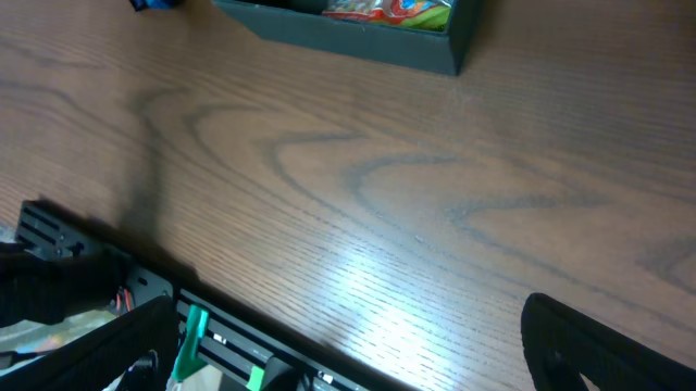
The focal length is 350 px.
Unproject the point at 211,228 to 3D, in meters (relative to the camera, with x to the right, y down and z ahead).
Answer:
(-0.147, 0.039, 0.388)

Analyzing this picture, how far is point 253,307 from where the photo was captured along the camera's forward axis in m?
0.367

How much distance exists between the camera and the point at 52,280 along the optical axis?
33.1cm

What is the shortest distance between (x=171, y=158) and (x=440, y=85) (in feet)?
1.019

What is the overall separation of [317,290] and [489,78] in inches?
9.59

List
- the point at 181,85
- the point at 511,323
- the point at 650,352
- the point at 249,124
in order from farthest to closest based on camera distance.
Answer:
the point at 181,85 > the point at 249,124 > the point at 511,323 > the point at 650,352

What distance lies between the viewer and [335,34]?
0.285 metres

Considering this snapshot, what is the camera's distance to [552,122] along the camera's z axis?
0.887ft

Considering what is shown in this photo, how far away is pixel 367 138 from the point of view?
12.79 inches

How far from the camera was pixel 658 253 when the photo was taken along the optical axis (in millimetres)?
245

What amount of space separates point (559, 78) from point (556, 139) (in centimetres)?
4.7

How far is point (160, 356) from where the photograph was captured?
0.282 feet

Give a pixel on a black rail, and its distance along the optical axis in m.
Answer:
(250, 348), 0.345 m

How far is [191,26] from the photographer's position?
0.404 meters

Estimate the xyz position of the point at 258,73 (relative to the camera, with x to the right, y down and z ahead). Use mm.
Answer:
(-91, -127, 370)

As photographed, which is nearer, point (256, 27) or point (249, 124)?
point (256, 27)

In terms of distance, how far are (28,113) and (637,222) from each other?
74.1 centimetres

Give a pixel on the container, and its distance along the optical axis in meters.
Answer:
(436, 46), 0.241 meters
